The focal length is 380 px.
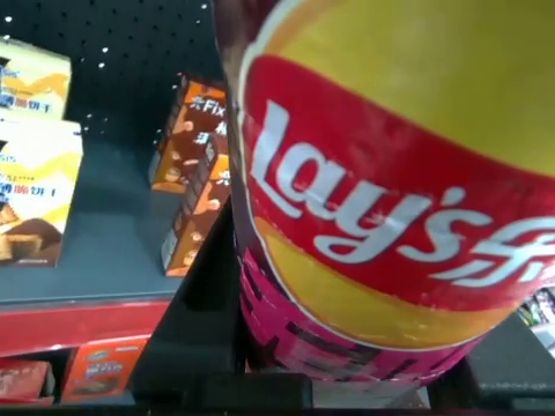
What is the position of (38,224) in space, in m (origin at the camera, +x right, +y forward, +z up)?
(-0.204, 0.338, -0.014)

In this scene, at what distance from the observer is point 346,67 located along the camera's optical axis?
0.130ft

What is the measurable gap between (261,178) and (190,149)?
18.51 inches

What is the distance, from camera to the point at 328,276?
0.057 meters

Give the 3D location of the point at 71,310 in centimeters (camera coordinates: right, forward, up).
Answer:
(-18.8, 35.8, -9.3)

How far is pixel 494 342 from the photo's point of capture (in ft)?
0.254

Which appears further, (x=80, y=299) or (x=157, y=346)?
(x=80, y=299)

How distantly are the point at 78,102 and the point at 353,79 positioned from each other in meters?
0.562

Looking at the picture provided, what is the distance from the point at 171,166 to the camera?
1.676 feet

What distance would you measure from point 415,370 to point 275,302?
30 mm

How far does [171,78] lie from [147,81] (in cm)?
3.3

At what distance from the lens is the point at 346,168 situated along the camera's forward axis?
4.5cm

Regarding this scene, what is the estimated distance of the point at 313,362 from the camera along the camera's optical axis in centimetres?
7.1

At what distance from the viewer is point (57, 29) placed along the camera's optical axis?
17.95 inches

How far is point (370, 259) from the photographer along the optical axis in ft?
0.171

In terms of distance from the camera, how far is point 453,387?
77 mm

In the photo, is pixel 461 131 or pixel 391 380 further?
pixel 391 380

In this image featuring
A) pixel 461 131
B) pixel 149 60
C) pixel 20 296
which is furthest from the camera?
pixel 149 60

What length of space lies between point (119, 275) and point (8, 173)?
0.149 m

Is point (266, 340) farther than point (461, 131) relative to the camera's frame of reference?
Yes

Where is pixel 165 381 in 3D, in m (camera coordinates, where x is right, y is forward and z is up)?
(-0.020, 0.071, -0.032)

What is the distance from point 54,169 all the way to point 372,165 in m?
0.325

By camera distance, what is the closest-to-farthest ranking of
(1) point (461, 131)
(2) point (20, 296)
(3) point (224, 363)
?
(1) point (461, 131), (3) point (224, 363), (2) point (20, 296)
